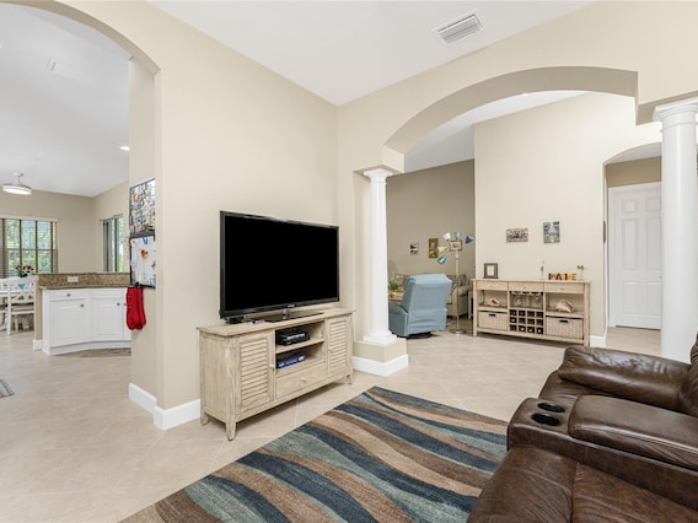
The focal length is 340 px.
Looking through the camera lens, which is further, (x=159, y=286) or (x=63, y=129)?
(x=63, y=129)

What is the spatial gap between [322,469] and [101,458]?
1.34 metres

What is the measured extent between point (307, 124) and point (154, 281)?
7.00 feet

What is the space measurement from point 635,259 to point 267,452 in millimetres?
6482

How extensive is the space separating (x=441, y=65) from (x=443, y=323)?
3610 millimetres

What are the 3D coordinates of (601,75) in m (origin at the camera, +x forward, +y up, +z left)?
(2.50, 1.36, -1.84)

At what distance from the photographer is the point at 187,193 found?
2.54 metres

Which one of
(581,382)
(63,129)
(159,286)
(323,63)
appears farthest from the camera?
(63,129)

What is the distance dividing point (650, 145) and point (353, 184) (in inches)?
150

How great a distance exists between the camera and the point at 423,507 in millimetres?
1589

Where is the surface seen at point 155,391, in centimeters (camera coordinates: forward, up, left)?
(264, -101, 150)

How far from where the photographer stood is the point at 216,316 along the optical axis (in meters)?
2.72

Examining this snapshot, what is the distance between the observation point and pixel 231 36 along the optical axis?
8.90 ft

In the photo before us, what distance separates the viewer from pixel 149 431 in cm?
236

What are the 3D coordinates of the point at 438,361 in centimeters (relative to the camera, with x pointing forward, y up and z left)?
(396, -116, -104)

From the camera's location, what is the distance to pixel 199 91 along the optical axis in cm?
264

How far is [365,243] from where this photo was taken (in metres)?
3.77

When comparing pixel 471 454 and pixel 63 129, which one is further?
pixel 63 129

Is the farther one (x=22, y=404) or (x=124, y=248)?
(x=124, y=248)

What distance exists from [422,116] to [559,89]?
1152 mm

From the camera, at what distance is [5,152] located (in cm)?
568

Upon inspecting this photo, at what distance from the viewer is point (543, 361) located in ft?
12.9

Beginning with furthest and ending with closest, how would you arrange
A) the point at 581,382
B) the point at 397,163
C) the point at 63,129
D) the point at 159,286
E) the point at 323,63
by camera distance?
the point at 63,129 → the point at 397,163 → the point at 323,63 → the point at 159,286 → the point at 581,382
